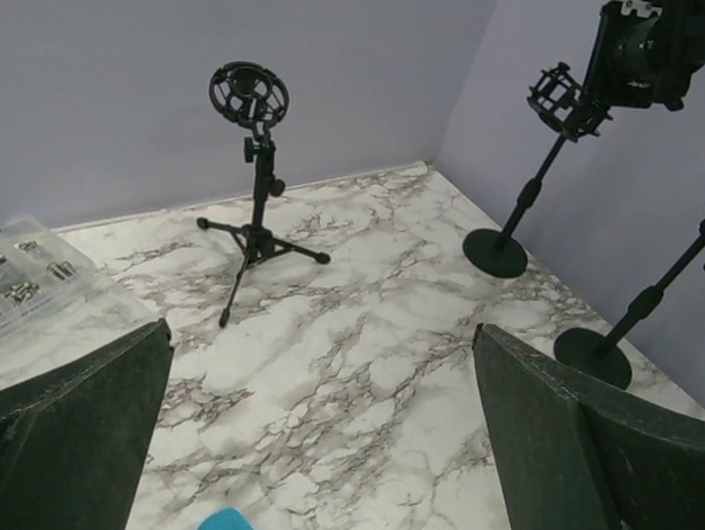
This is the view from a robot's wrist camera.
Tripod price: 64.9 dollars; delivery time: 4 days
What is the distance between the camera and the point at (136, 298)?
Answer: The camera is 624 millimetres from the point at (136, 298).
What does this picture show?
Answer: A gripper's two dark fingers reach over a white marble-patterned surface with a small black tripod stand and two round-based black stands on it.
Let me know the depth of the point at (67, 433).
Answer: About 94 millimetres.
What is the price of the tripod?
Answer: 64.9 dollars
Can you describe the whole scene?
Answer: A white surface with grey-brown marble veining sits against pale walls that meet in a corner. A black tripod with a round cage-like mount stands near the back, two black stands with round bases are on the right, and a clear plastic box with small metallic parts is on the left. Two dark gripper fingers come in from the lower sides, and a bit of something blue shows at the bottom edge.
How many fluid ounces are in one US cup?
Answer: 8 fluid ounces
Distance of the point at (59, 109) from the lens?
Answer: It's roughly 586 millimetres from the lens.
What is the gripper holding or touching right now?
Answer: Nothing; its fingers are open and empty.
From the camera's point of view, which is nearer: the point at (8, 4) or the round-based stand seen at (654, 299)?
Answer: The point at (8, 4) is closer to the camera.
